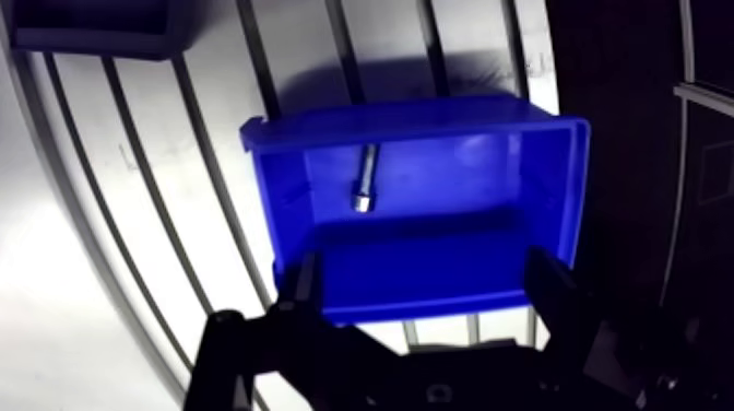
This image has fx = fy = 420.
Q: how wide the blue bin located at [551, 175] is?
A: 11.4cm
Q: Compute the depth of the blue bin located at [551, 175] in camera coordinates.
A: 20.6cm
